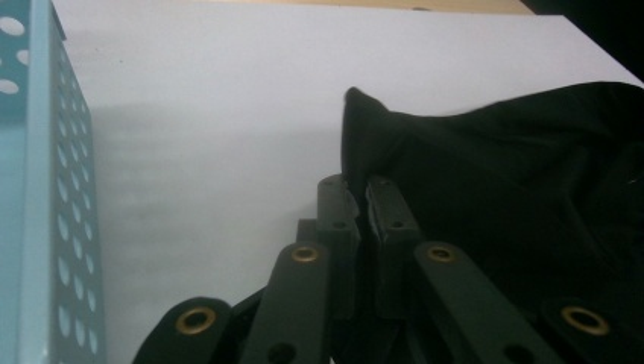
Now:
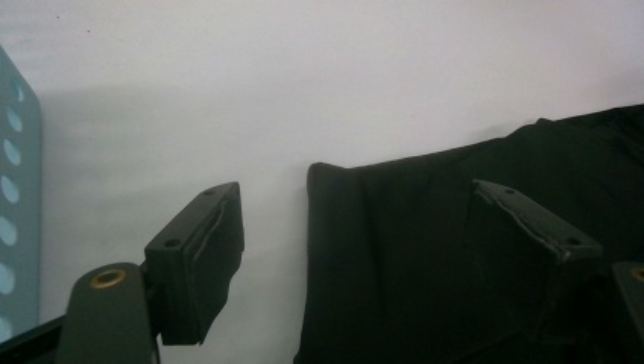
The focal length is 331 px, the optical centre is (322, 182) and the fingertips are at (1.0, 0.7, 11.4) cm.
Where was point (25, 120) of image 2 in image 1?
[86, 126]
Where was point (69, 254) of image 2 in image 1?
[117, 223]
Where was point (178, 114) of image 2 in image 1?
[193, 126]
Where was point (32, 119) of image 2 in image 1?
[89, 125]
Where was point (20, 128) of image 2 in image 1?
[85, 131]
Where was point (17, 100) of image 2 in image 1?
[82, 112]
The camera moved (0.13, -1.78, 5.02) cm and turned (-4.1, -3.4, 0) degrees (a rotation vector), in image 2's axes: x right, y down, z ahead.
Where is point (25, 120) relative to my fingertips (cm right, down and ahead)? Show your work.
Same point in image 1: (86, 126)
Lens distortion: small
Corrected for the turn = (86, 126) rotated by (4.1, 3.4, 0) degrees = (111, 104)
Shift in x = 111 - 25 = 86 px
Pixels from centre = 111 - 322 = -211 px
Depth = (focal length × move right - pixels from centre × move ahead) / shift = (331 × 0.13 - (-211) × 5.02) / 86 = (43.03 - (-1059.22)) / 86 = 1102.25 / 86 = 12.8 cm
Right of the camera = (x - centre x) × depth / focal length = (25 - 322) × 12.8 / 331 = -11.5 cm
Down from the camera = (y - centre y) × depth / focal length = (120 - 182) × 12.8 / 331 = -2.4 cm
From the fingertips = (right, down, depth) - fingertips = (-11.5, -2.4, 12.8) - (1.0, 0.7, 11.4) = (-12.5, -3.1, 1.4) cm
Between the fingers? no
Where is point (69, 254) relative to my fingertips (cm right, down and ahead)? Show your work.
Same point in image 1: (117, 223)
Lens distortion: small
Corrected for the turn = (117, 223) rotated by (4.1, 3.4, 0) degrees = (144, 198)
Shift in x = 144 - 69 = 75 px
Pixels from centre = 144 - 322 = -178 px
Depth = (focal length × move right - pixels from centre × move ahead) / shift = (331 × 0.13 - (-178) × 5.02) / 75 = (43.03 - (-893.56)) / 75 = 936.59 / 75 = 12.5 cm
Right of the camera = (x - centre x) × depth / focal length = (69 - 322) × 12.5 / 331 = -9.6 cm
Down from the camera = (y - centre y) × depth / focal length = (254 - 182) × 12.5 / 331 = 2.7 cm
From the fingertips = (right, down, depth) - fingertips = (-9.6, 2.7, 12.5) - (1.0, 0.7, 11.4) = (-10.6, 2.0, 1.1) cm
Between the fingers? no
